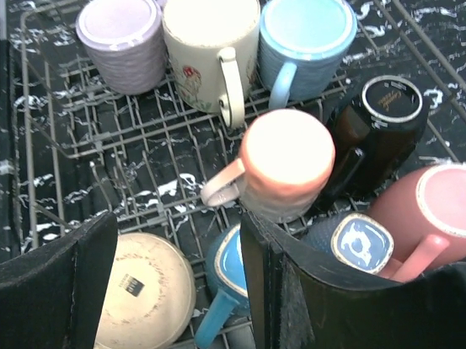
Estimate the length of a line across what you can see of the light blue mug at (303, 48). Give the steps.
Physical span: about 9.1 cm
Edges: (259, 48), (349, 48)
Apparent span = 349 - 259 = 90 px
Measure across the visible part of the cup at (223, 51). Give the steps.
Physical span: about 9.6 cm
Edges: (167, 47), (256, 54)
Apparent span = sqrt((256 - 167)^2 + (54 - 47)^2) = 89 px
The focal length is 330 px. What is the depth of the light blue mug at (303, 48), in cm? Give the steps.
Depth = focal length * physical span / apparent span = 330 * 9.1 / 90 = 33.4 cm
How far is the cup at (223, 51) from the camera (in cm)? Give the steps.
Depth = focal length * physical span / apparent span = 330 * 9.6 / 89 = 35.6 cm
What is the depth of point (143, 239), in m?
0.272
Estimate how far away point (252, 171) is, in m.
0.285
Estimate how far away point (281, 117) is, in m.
0.297
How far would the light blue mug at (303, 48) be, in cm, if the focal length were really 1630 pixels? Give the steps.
Depth = focal length * physical span / apparent span = 1630 * 9.1 / 90 = 164.8 cm
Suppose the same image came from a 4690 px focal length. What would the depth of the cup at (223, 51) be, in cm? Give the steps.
Depth = focal length * physical span / apparent span = 4690 * 9.6 / 89 = 505.9 cm
